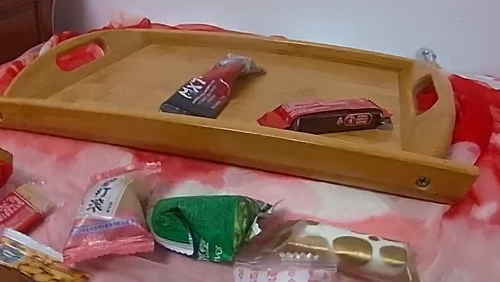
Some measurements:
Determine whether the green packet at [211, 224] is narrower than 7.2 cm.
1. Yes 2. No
1
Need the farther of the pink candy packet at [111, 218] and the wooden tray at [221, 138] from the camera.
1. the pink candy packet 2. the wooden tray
2
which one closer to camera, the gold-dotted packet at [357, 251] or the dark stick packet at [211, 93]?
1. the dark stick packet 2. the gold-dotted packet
2
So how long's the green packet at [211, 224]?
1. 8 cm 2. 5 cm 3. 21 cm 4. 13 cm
2
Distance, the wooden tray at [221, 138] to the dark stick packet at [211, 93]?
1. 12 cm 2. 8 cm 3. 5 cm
2
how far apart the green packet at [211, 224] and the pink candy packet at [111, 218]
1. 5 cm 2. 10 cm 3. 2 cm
1
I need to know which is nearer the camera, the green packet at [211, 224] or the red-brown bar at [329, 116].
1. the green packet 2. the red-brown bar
1
